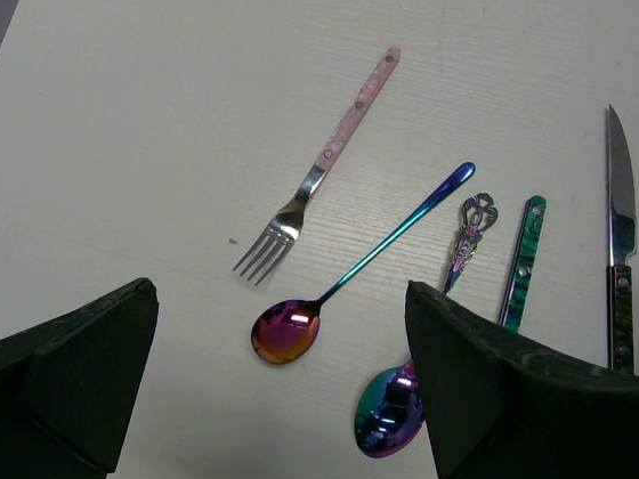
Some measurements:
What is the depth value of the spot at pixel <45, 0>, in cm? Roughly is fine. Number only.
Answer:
38
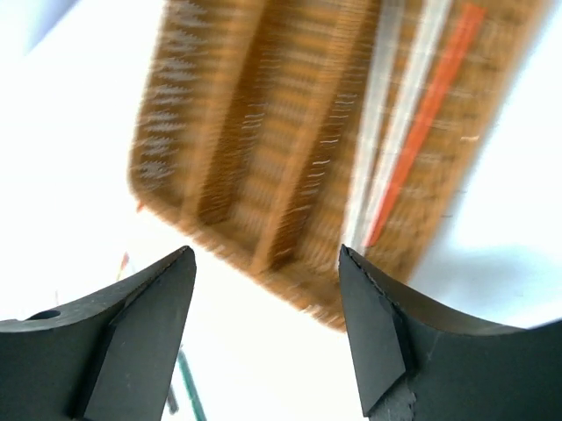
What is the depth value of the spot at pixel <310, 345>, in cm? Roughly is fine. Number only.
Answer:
34
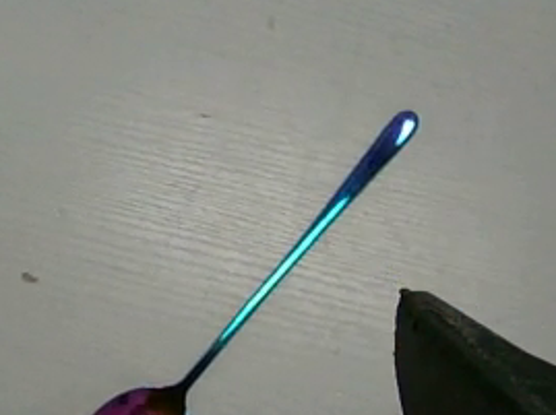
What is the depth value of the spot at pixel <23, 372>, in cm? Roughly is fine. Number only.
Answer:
32
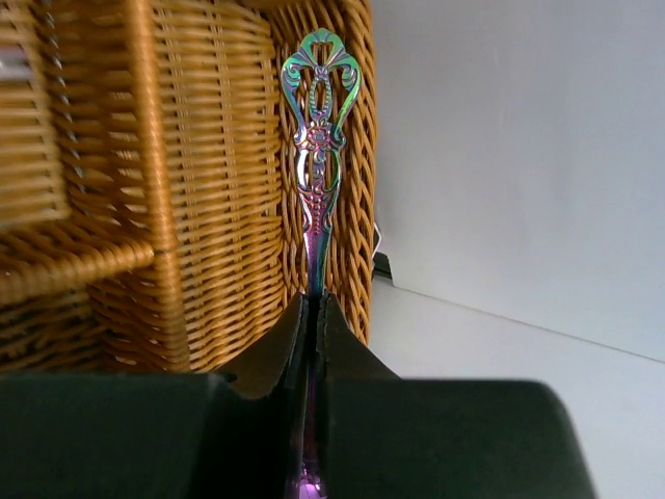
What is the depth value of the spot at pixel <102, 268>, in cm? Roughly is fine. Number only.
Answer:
11
